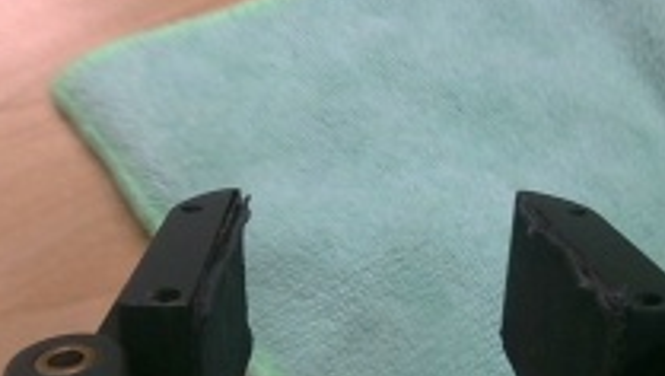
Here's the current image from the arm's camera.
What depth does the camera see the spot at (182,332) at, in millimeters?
about 76 mm
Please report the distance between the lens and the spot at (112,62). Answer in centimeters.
about 19.1 cm
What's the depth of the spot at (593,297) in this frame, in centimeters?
about 8.0 cm
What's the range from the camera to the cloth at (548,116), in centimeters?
about 19.2 cm
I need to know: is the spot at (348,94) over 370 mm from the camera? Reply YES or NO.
NO
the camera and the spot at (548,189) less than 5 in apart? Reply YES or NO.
NO
